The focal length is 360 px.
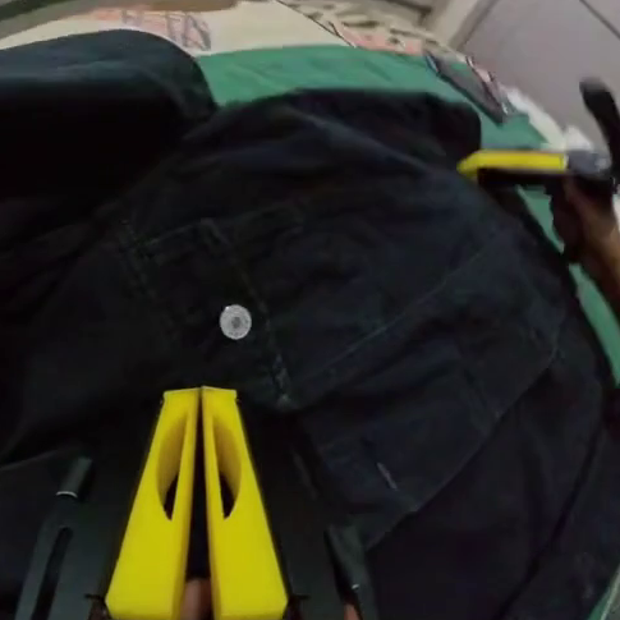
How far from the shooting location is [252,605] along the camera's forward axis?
1.99 inches

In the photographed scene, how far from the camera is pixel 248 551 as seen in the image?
61 millimetres

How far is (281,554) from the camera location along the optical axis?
6.3 cm

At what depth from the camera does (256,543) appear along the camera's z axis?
0.208 ft

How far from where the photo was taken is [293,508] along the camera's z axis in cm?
7.5

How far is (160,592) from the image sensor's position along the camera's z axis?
1.86 inches

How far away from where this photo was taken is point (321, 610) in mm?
52

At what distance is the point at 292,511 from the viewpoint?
74 millimetres
